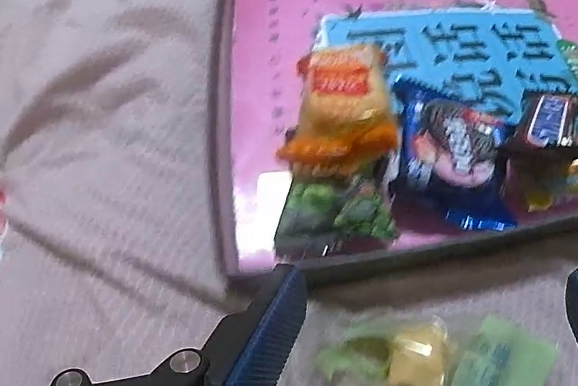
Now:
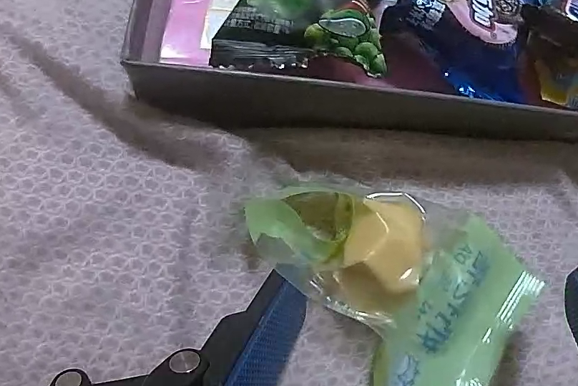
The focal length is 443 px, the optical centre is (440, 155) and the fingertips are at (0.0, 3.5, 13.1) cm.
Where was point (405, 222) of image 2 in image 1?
[430, 344]
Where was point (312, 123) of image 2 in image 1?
[358, 277]
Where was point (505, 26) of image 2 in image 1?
[483, 164]
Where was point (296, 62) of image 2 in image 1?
[334, 245]
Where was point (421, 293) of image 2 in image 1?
[454, 385]
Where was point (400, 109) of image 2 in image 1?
[417, 258]
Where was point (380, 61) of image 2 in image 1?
[392, 227]
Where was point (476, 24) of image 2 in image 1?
[458, 175]
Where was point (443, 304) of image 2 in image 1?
out of view
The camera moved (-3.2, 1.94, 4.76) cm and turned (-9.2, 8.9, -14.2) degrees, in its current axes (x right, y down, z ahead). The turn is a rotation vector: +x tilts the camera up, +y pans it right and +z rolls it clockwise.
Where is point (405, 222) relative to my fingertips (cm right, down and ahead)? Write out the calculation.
Same point in image 1: (430, 344)
Lens distortion: large, but it mostly cancels out here
With the camera's turn undone = (430, 344) rotated by (9.2, -8.9, 14.2) degrees = (327, 252)
Parallax in x = 327 - 405 = -78 px
Pixels from centre = 327 - 440 = -113 px
Depth = (focal length * move right - pixels from centre * move ahead) / parallax = (443 * (-3.2) - (-113) * 4.76) / (-78) = (-1417.6 - (-537.88)) / (-78) = -879.72 / (-78) = 11.3 cm
Right of the camera = (x - centre x) * depth / focal length = (405 - 440) * 11.3 / 443 = -0.9 cm
Down from the camera = (y - centre y) * depth / focal length = (222 - 155) * 11.3 / 443 = 1.7 cm
From the fingertips = (right, down, depth) - fingertips = (-0.9, 1.7, 11.3) - (0.0, 3.5, 13.1) = (-0.9, -1.8, -1.8) cm
Is that point where the fingertips would close? no
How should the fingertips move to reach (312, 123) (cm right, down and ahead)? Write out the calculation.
Same point in image 1: (358, 277)
Lens distortion: too large to triangulate
Estimated depth: about 12.7 cm
Right of the camera = (x - centre x) * depth / focal length = (312 - 440) * 12.7 / 443 = -3.7 cm
Down from the camera = (y - centre y) * depth / focal length = (123 - 155) * 12.7 / 443 = -0.9 cm
From the fingertips = (right, down, depth) - fingertips = (-3.7, -0.9, 12.7) - (0.0, 3.5, 13.1) = (-3.7, -4.4, -0.4) cm
Is that point where the fingertips would close? no
